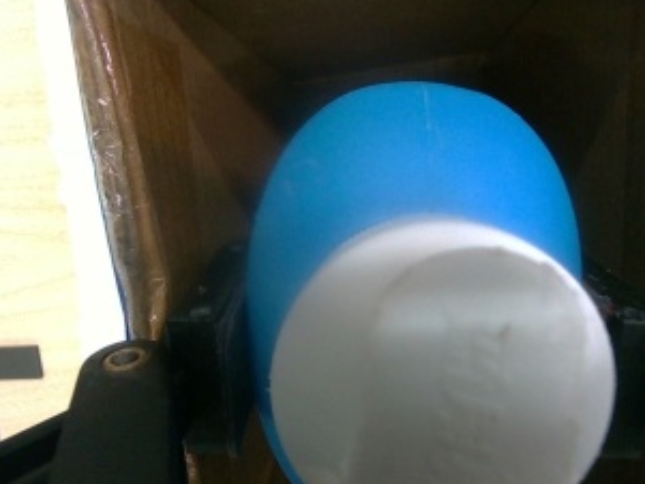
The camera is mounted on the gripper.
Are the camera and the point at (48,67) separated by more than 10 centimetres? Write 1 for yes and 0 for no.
1
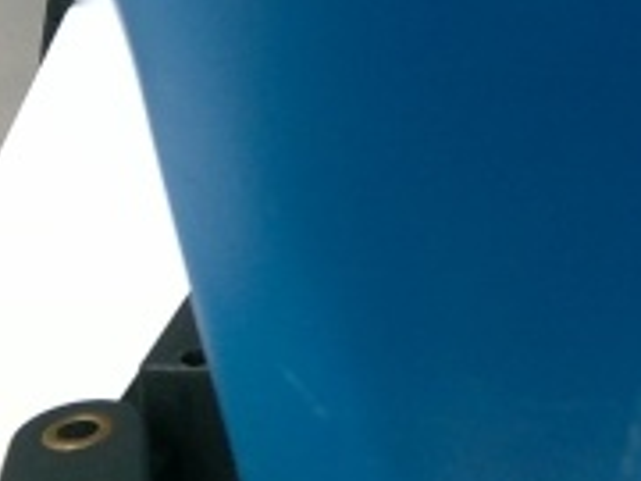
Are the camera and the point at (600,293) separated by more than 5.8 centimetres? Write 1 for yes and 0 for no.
0
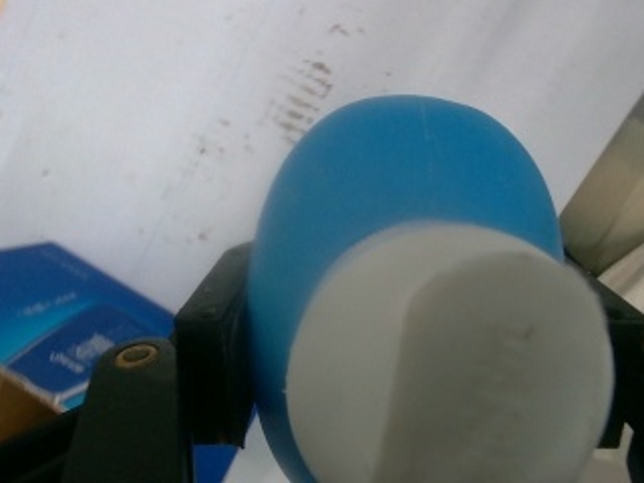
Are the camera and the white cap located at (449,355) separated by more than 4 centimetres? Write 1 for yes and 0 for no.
1
